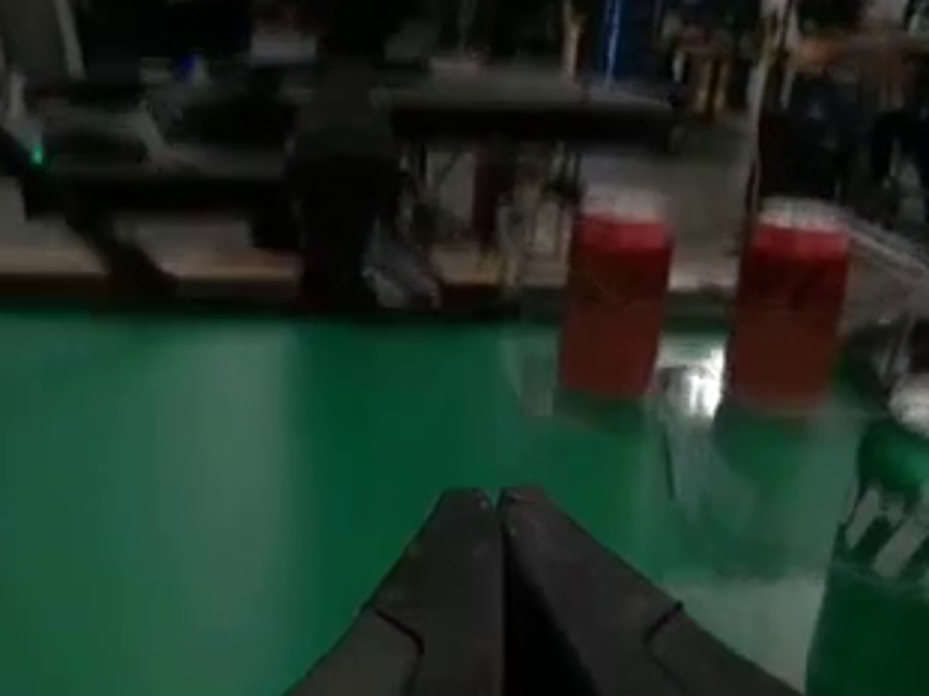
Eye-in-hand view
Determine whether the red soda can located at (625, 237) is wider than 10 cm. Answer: no
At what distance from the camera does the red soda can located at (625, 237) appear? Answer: Approximately 59.9 cm.
